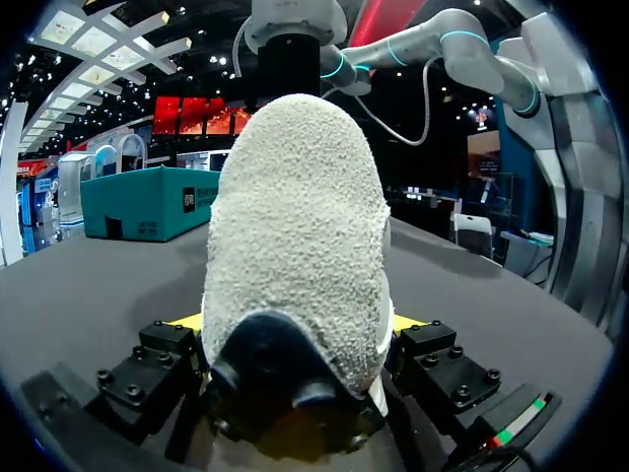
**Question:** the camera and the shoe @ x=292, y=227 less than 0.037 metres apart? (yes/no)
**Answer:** no

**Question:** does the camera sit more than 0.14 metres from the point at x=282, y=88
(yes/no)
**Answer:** yes

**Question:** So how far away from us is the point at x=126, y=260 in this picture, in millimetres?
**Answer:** 228

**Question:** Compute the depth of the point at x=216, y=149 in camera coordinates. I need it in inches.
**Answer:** 177.7

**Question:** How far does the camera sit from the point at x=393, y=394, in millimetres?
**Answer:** 86

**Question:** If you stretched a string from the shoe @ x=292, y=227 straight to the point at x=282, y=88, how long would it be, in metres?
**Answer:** 0.196

